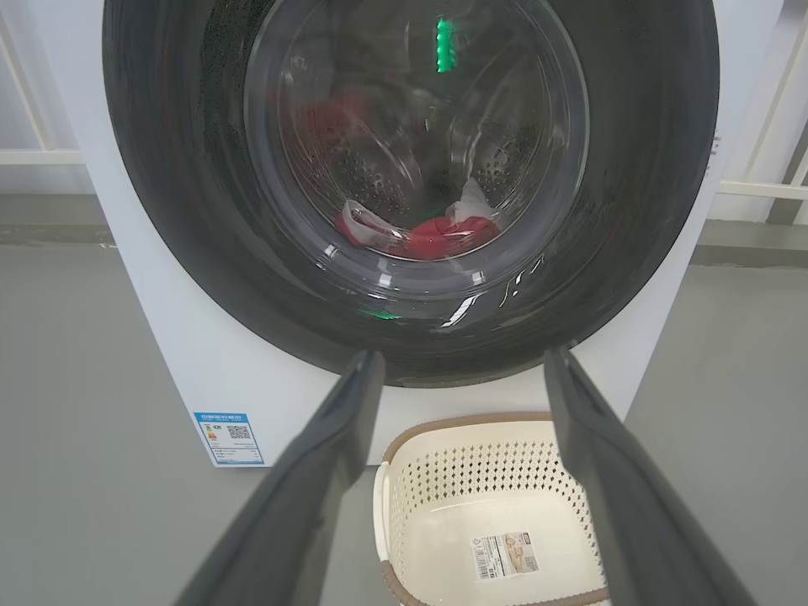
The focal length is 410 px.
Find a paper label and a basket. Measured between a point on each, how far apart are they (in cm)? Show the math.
Paper label: pixel (506, 558), depth ≈ 53.2 cm
Basket: pixel (483, 528), depth ≈ 56.3 cm
Difference in the image plane ≈ 3.5 cm
Depth difference = 56.3 - 53.2 = 3.1 cm
Total distance = √(difference in the image plane² + depth difference²) = √(3.5² + 3.1²) = 4.7 cm
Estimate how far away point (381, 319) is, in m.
0.443
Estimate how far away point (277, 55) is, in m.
0.349
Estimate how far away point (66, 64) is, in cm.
31.6
